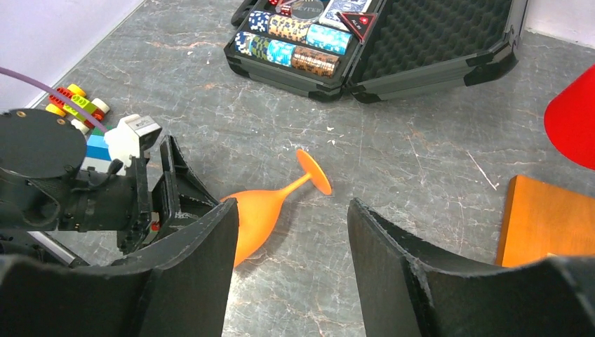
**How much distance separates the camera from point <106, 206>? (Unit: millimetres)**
278 mm.

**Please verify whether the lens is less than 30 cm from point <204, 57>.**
No.

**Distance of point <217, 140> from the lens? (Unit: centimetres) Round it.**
The camera is 49 cm from point <217, 140>.

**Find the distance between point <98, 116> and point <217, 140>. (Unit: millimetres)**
Roughly 208 mm.

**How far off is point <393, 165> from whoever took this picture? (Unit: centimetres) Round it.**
45 cm from the camera.

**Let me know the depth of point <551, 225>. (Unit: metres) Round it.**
Its depth is about 0.38 m.

